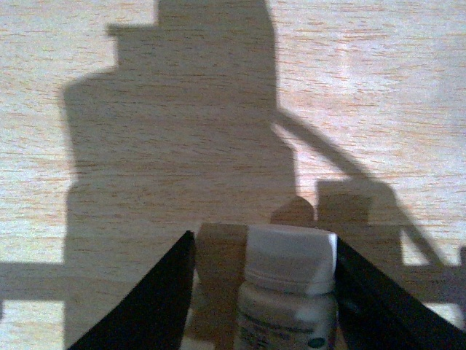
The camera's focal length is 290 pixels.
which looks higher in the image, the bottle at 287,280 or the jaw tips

The jaw tips.

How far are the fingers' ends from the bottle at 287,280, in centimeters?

2.2 centimeters.

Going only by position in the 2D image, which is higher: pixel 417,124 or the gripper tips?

Pixel 417,124.

